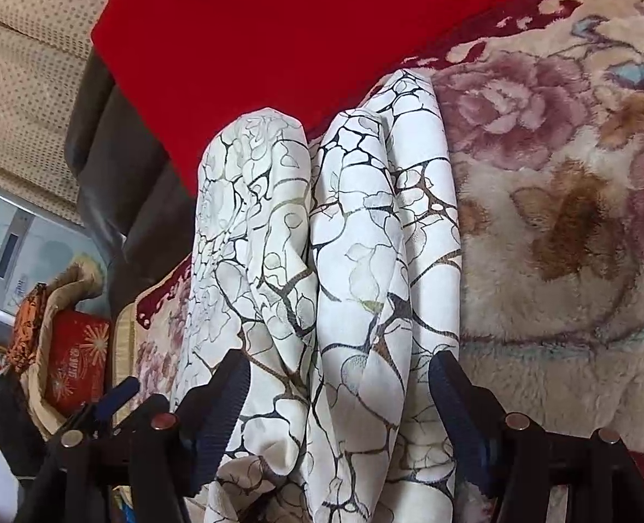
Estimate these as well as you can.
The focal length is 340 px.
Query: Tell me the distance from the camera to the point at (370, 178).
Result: Approx. 16.2 centimeters
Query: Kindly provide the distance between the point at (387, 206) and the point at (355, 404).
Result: Approx. 8.9 centimeters
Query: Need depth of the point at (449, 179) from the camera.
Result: Approx. 15.6 centimeters
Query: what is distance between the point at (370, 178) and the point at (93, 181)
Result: Approx. 93.3 centimeters
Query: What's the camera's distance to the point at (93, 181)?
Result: Approx. 77.4 centimeters
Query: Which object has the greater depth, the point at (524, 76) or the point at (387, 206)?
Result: The point at (524, 76)
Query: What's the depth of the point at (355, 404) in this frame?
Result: Approx. 11.1 centimeters
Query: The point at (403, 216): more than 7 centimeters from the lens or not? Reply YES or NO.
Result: YES
